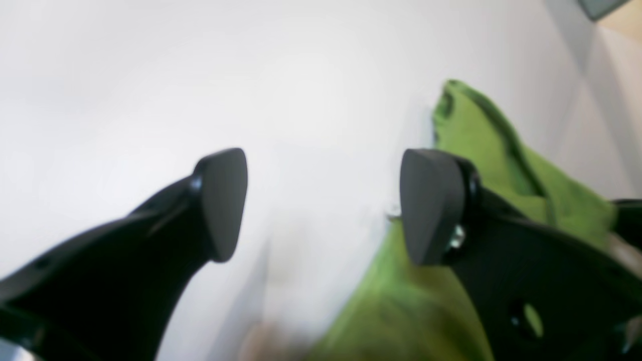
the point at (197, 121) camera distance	175 millimetres.
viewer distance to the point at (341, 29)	230 millimetres.
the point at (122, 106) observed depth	164 millimetres.
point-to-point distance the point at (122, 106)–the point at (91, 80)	24 millimetres.
